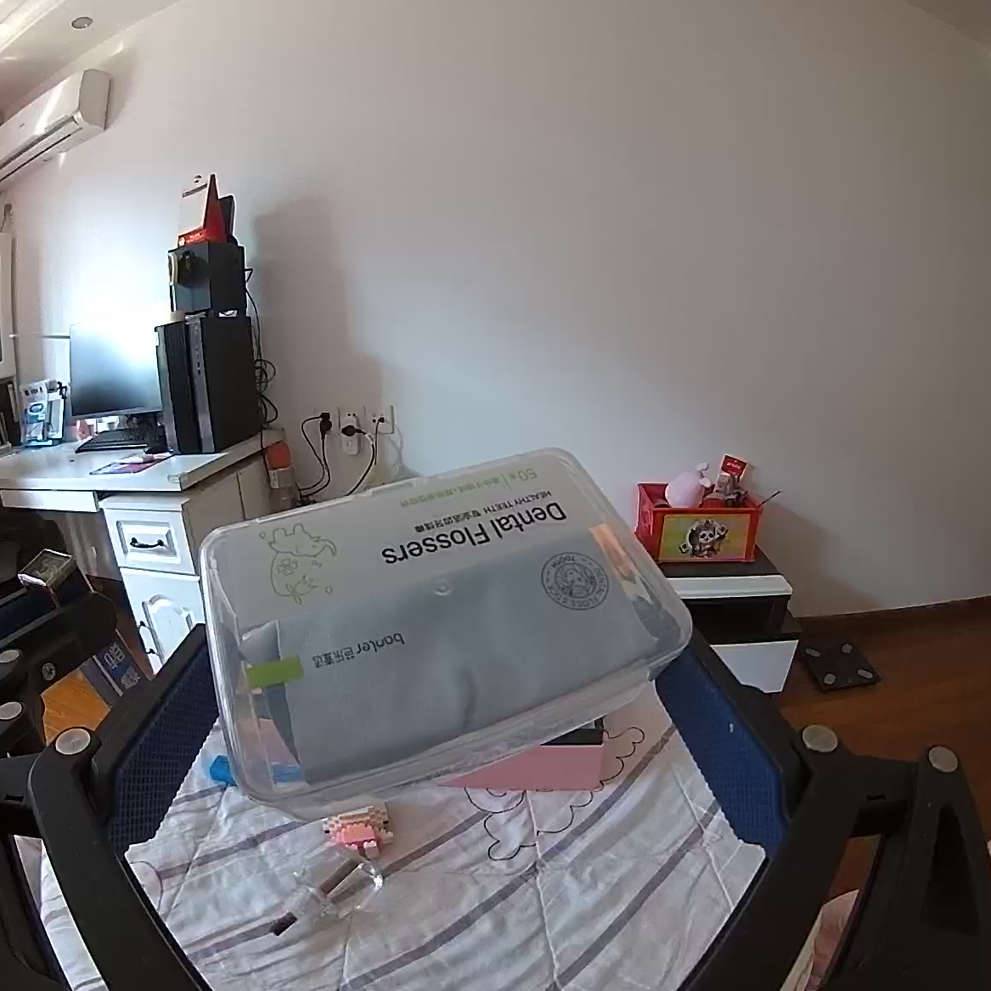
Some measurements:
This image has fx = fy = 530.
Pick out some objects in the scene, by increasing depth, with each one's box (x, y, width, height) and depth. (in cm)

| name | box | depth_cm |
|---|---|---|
| pink toy figure | [323, 802, 70, 57] | 26.8 |
| pink box | [441, 720, 164, 71] | 30.3 |
| black speaker | [169, 241, 77, 73] | 124.1 |
| black bathroom scale | [797, 639, 83, 53] | 126.7 |
| red toy box | [635, 483, 127, 79] | 127.8 |
| black computer tower | [156, 313, 106, 140] | 128.0 |
| pink toy figure | [666, 462, 46, 46] | 128.9 |
| black speaker | [155, 321, 47, 133] | 129.5 |
| black speaker | [183, 313, 79, 140] | 135.6 |
| computer monitor | [69, 312, 92, 107] | 149.6 |

